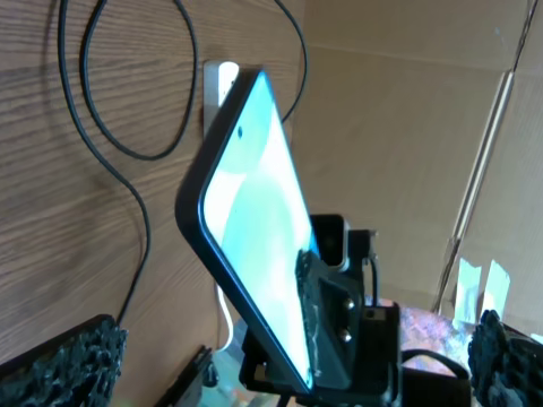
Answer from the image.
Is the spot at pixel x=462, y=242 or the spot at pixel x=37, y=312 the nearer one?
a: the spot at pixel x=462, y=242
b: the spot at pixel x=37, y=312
b
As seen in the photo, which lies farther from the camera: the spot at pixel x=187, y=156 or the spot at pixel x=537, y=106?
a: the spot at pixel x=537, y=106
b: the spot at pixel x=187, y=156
a
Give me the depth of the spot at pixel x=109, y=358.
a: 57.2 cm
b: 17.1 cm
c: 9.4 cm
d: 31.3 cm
c
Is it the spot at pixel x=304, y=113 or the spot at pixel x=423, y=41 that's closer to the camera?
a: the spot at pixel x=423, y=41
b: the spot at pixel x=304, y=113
a
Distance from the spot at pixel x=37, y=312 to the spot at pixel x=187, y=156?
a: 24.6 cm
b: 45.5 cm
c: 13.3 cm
a
